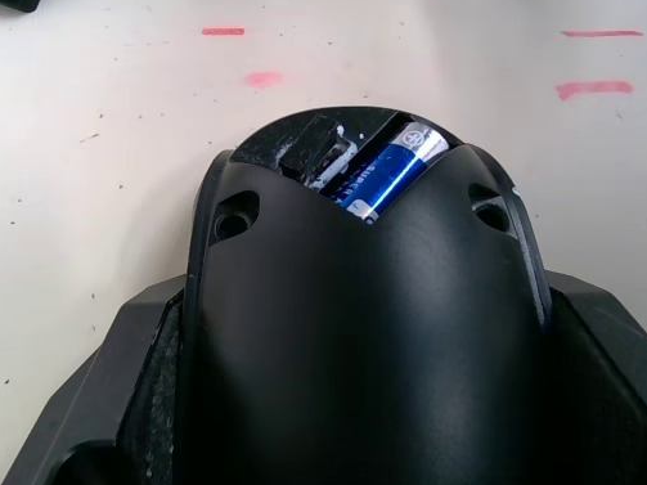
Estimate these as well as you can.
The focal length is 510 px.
(1) Find the distance between the surface at (x=174, y=243) and the camera. Answer in centimeters.
Solution: Somewhere near 10.6 cm.
(2) Which sits in front relative to the camera, the blue battery near (x=391, y=174) or the surface at (x=138, y=157)?
Solution: Looks like the blue battery near (x=391, y=174).
(3) Of the surface at (x=530, y=416) and the surface at (x=246, y=149), which lies nearer to the camera?
Solution: The nearer one is the surface at (x=530, y=416).
